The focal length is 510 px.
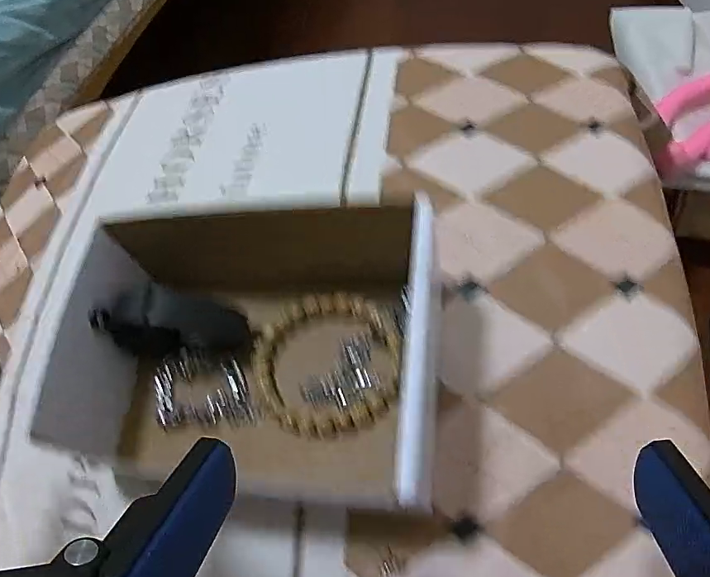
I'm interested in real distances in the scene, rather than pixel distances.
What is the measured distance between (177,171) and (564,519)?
33.8 centimetres

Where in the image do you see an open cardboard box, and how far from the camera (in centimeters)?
[237, 368], 26.5 centimeters

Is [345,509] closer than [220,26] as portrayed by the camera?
Yes

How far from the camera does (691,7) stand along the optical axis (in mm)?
878

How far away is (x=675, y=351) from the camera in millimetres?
216

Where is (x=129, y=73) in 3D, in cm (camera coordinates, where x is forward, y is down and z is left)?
(135.6, -64.9, 71.0)

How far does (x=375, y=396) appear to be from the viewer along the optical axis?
0.236m

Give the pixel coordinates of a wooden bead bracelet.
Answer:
[324, 371]

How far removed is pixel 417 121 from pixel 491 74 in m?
0.072

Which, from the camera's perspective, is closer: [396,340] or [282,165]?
[396,340]

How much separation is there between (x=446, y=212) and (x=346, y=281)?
0.072 meters

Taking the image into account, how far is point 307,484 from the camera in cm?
22.8

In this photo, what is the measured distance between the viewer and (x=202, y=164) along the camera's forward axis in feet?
1.173

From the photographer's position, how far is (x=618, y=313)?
233mm

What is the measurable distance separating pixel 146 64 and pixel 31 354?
1.338m

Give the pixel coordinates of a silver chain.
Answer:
(202, 393)

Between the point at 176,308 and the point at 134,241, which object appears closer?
the point at 176,308

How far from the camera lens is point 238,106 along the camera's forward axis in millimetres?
385

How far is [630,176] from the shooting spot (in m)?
0.272

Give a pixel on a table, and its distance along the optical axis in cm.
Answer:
[553, 319], 24.1 cm

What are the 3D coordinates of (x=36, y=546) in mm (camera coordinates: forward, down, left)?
(240, 153, 204)
